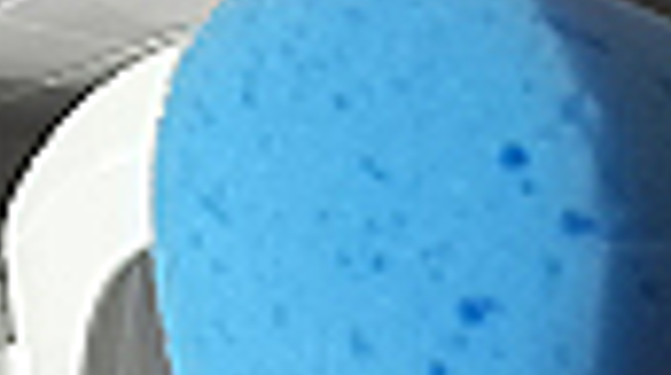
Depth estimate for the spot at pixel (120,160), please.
34.6 centimetres
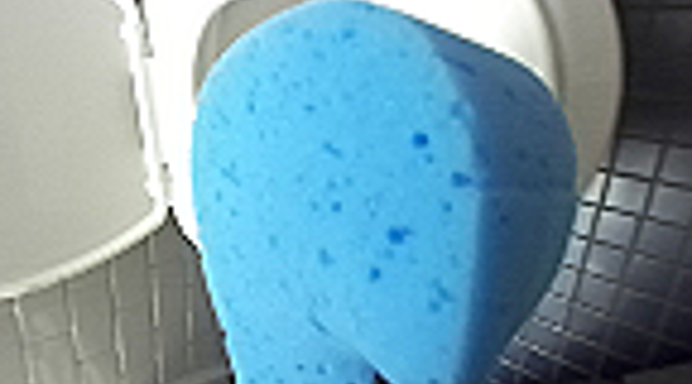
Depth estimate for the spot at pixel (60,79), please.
47.0 centimetres
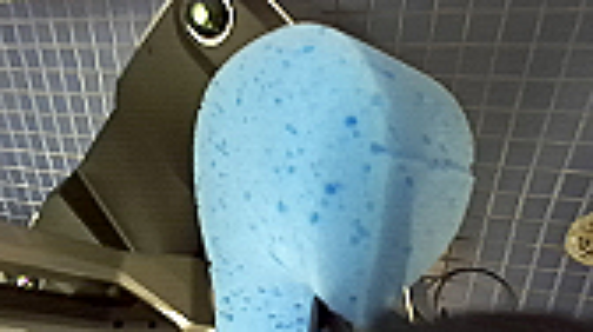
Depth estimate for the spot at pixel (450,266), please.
67.1 centimetres
